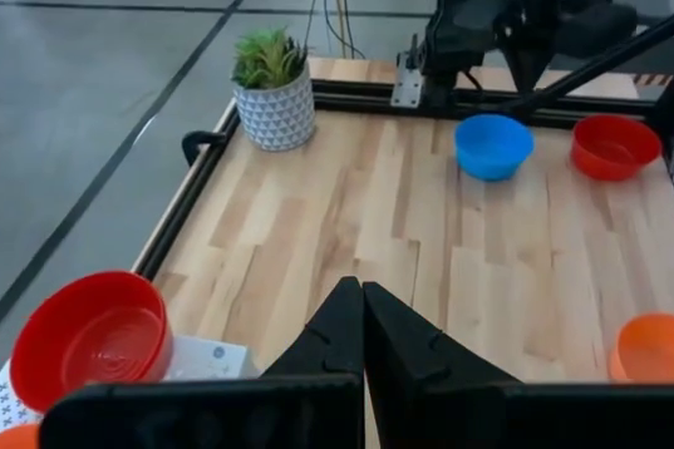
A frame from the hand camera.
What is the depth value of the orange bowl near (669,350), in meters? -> 0.452m from the camera.
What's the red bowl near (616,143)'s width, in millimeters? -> I'd put it at 125mm.
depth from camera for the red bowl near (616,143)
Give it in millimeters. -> 654mm, roughly.
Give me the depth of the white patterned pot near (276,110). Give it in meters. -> It's 0.653m away.
